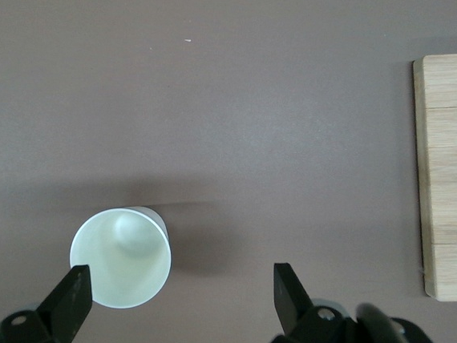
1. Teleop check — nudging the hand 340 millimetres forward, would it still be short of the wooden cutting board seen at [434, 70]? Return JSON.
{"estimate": false}
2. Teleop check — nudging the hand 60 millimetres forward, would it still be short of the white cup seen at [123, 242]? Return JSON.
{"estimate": true}
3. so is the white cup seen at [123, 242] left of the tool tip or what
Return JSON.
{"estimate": true}
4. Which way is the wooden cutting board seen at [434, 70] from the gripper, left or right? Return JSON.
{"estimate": "right"}
